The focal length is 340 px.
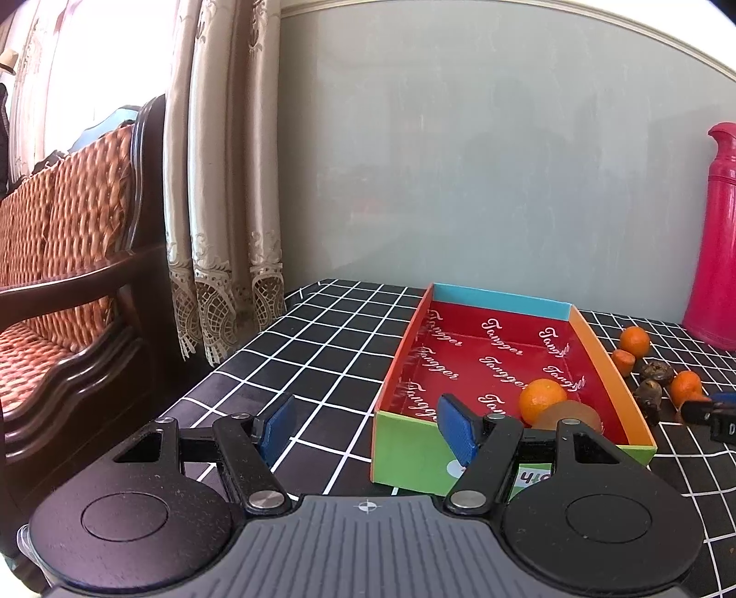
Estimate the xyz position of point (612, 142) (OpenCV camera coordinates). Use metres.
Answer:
(0.397, -0.284, 0.400)

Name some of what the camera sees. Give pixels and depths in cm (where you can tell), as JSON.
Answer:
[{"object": "tall pink thermos jug", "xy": [718, 239]}, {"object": "tangerine", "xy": [542, 399], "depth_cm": 22.0}, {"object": "brown kiwi", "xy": [571, 414]}, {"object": "colourful cardboard box", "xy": [612, 368], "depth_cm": 21.0}, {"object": "wooden sofa", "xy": [69, 276]}, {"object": "white grid", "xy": [313, 350], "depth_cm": 34.9}]

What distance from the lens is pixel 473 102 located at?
45.2cm

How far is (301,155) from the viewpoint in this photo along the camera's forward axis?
0.56 metres

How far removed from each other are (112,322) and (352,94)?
0.61m

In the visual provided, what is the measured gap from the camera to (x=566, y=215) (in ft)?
1.55

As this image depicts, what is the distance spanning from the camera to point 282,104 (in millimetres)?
535

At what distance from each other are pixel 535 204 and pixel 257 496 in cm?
55.6

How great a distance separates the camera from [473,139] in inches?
18.73

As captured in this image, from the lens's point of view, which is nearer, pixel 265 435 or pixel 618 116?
pixel 265 435

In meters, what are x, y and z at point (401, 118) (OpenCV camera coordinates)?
(0.055, -0.325, 0.495)

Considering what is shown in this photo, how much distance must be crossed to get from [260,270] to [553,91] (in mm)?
582

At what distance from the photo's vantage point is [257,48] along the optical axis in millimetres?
418

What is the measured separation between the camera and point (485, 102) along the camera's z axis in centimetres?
44.7

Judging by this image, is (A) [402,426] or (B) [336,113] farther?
(B) [336,113]

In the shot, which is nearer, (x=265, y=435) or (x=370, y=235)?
(x=265, y=435)

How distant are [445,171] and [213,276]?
40.8cm

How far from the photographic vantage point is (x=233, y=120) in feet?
1.53
